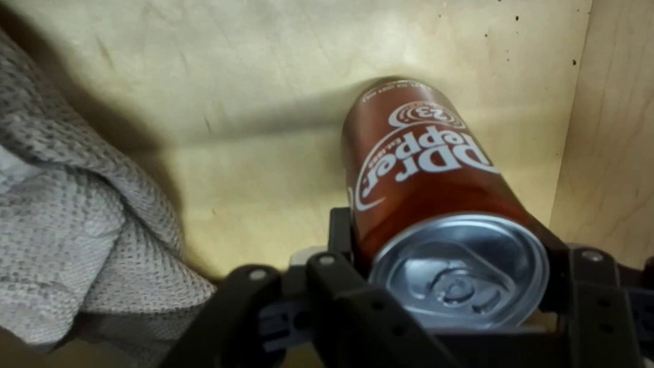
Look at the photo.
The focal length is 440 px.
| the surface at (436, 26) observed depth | 19.2 cm |
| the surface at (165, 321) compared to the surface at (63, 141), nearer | the surface at (63, 141) |
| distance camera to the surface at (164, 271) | 23.2 cm |
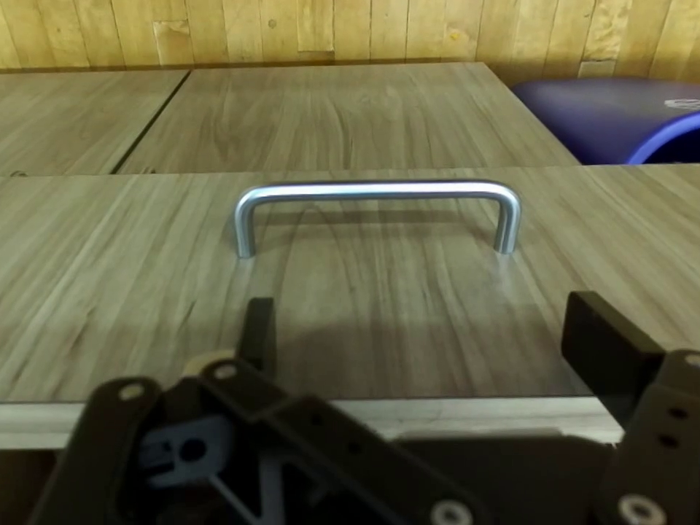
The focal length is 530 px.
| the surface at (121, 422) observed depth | 9.6 cm |
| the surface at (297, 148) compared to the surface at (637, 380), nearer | the surface at (637, 380) |
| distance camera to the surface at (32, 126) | 58.0 cm |
